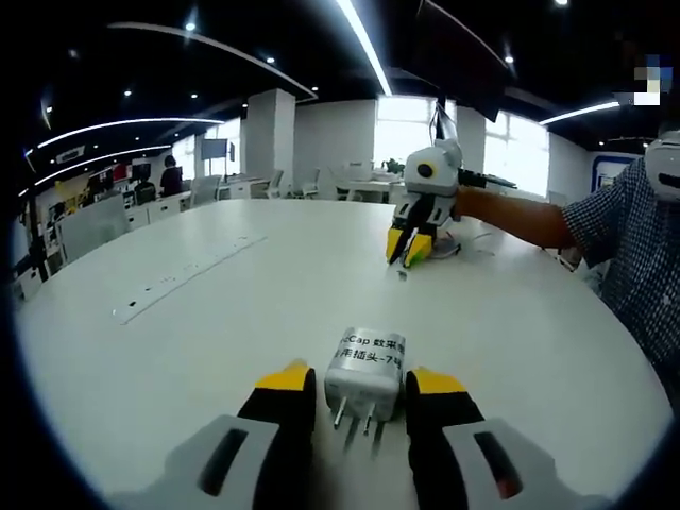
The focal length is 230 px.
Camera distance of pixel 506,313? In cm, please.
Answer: 19.1 centimeters
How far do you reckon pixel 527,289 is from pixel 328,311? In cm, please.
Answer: 25.9 centimeters
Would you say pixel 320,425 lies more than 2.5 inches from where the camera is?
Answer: yes
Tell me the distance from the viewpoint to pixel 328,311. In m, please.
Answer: 0.200 meters
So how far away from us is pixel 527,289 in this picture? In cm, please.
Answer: 23.4 centimeters
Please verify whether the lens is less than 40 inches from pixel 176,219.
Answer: yes
